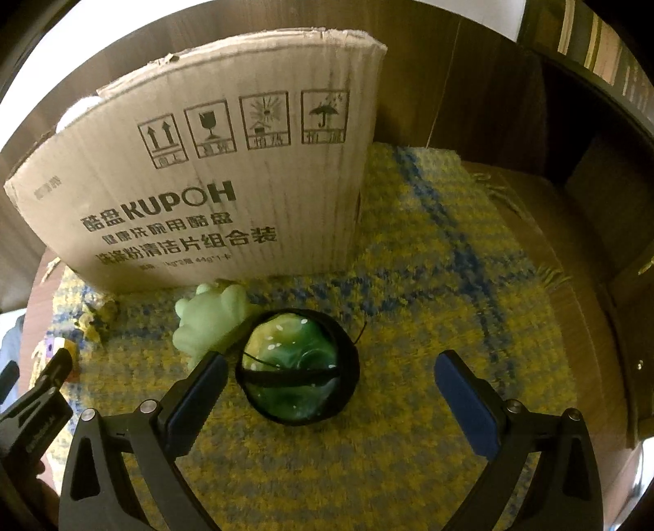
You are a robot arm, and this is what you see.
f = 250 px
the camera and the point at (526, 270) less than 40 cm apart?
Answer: Yes.
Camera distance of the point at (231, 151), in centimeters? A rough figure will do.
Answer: About 9 cm from the camera.
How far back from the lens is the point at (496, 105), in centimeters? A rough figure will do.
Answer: Somewhere near 21 cm.
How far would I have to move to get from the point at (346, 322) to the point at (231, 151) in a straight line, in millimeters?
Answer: Around 125 mm.
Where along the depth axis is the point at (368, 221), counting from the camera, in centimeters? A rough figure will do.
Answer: Looks like 22 cm.
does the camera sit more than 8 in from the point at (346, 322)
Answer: No.
